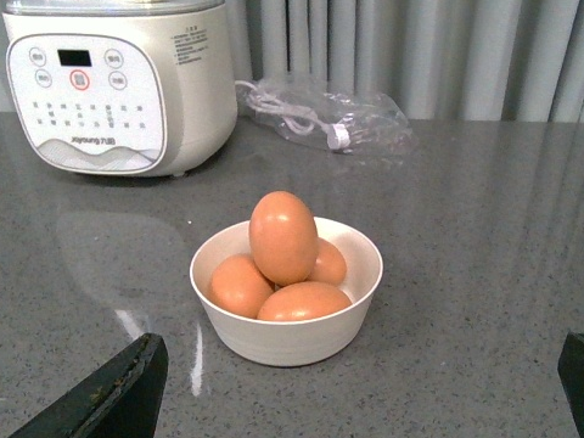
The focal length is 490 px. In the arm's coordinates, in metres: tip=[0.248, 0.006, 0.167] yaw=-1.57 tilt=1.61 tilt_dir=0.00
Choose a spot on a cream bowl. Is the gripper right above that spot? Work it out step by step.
Cream bowl: at (290, 348)
Spot straight below the gripper: below the picture
Gap right in the picture: about -0.023 m
Gap up in the picture: about 0.133 m
Picture right, in the arm's axes = (cos(yaw), sin(yaw)) = (cos(-1.57), sin(-1.57)) = (0.001, -1.000)
Picture up, in the arm's axes = (-sin(yaw), cos(yaw)) = (1.000, 0.001)
Move = gap right * picture right + gap up * picture up = -0.023 * (0.001, -1.000) + 0.133 * (1.000, 0.001) = (0.133, 0.023) m
New position = tip + move = (0.248, 0.006) + (0.133, 0.023) = (0.381, 0.029) m
Distance to move = sqrt(0.133^2 + 0.023^2) = 0.135 m
Lined up (within 0.02 m)? 0.135 >= 0.02, so no
